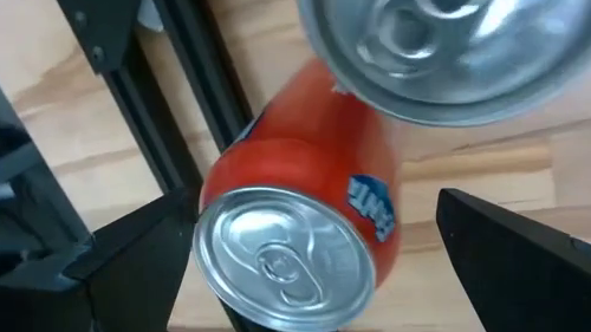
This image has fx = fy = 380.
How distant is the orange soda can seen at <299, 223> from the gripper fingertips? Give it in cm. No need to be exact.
1
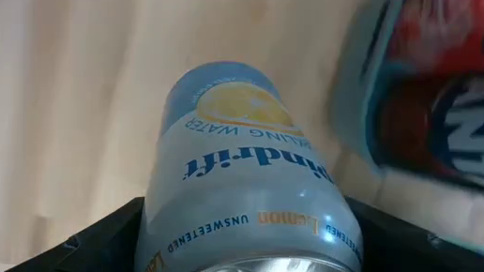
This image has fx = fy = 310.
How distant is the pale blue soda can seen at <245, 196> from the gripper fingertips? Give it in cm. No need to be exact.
4
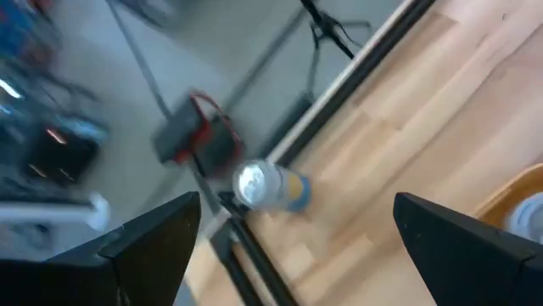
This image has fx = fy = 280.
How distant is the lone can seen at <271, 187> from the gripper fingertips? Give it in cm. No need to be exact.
24
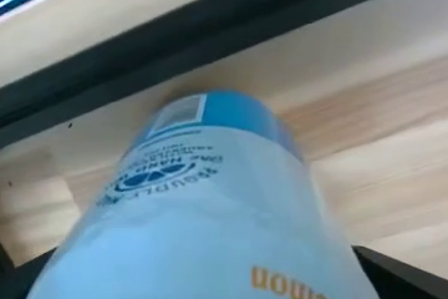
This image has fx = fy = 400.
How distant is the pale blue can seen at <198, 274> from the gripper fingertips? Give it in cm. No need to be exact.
6
